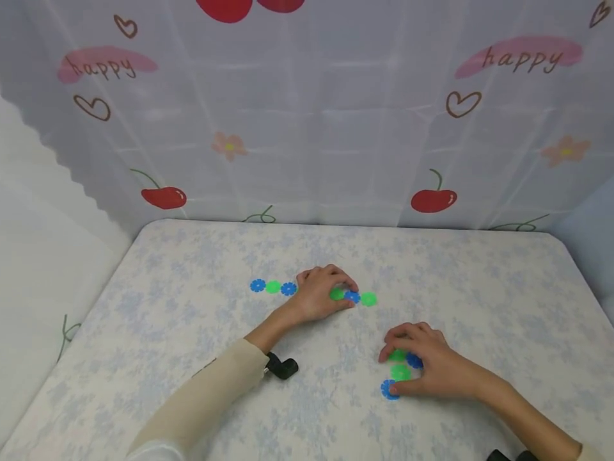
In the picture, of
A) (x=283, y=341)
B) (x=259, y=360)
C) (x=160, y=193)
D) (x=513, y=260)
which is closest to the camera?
(x=259, y=360)

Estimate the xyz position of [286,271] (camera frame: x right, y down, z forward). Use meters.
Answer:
(-0.044, 0.099, 0.669)

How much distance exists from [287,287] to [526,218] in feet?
1.850

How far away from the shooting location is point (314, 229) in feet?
2.412

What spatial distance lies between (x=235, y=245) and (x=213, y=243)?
5.6cm

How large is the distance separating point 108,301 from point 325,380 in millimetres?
476

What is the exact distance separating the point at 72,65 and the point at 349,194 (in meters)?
0.531

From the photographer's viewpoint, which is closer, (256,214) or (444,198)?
(444,198)

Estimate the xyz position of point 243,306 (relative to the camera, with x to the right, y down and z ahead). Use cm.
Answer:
(-12.8, 17.0, 61.8)

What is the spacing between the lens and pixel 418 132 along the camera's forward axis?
52.7 centimetres

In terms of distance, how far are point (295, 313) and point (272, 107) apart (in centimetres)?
38.2

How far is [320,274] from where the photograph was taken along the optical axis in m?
0.584

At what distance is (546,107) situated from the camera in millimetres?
468

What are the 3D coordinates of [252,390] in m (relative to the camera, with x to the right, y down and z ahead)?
(-0.090, 0.294, 0.507)

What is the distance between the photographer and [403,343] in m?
0.484

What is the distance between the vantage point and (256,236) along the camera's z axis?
738 mm

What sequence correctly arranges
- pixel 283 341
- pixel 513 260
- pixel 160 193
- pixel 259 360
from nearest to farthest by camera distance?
pixel 259 360
pixel 283 341
pixel 513 260
pixel 160 193

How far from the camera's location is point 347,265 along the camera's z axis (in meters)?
0.664

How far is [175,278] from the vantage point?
67.7cm

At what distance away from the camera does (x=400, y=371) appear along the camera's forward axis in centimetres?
50.7

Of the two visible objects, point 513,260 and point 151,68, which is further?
point 513,260

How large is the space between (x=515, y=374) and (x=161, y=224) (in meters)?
0.816

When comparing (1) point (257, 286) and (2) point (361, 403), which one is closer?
(2) point (361, 403)
